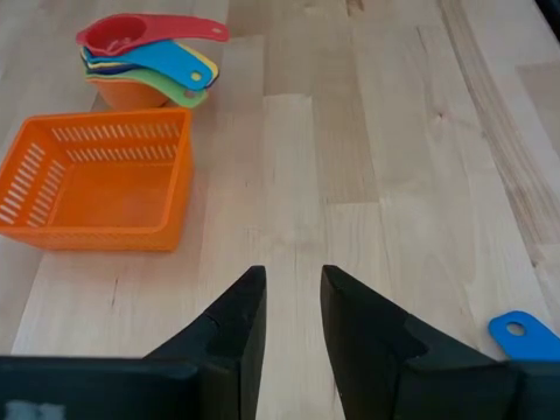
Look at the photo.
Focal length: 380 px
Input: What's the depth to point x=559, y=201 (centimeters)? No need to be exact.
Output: 29 centimeters
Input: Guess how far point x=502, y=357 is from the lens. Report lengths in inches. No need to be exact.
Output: 9 inches
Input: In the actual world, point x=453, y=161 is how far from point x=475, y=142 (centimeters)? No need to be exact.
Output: 3 centimeters
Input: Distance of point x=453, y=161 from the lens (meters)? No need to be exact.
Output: 0.32 meters
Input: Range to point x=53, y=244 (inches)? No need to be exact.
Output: 11 inches
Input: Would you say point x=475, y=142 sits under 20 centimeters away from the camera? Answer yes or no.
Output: no
